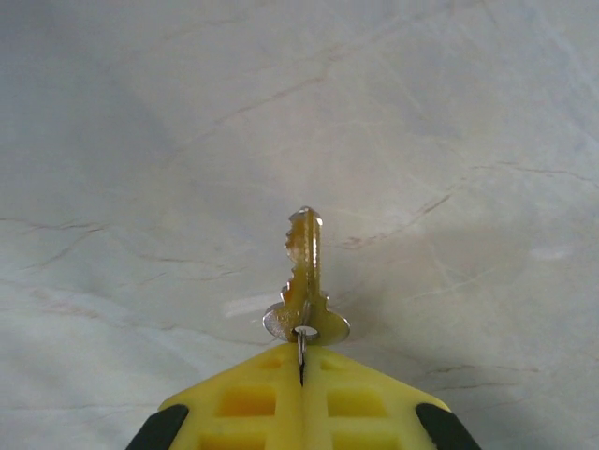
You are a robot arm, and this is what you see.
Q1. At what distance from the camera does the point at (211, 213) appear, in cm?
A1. Approximately 10.2cm.

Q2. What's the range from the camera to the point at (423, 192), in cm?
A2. The camera is 8.3cm from the point at (423, 192).

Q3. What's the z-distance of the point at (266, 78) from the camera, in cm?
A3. It's 8.6cm away.

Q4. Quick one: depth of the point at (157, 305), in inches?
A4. The depth is 4.7in.

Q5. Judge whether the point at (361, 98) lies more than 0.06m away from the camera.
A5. Yes

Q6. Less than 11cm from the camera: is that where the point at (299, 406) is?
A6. Yes

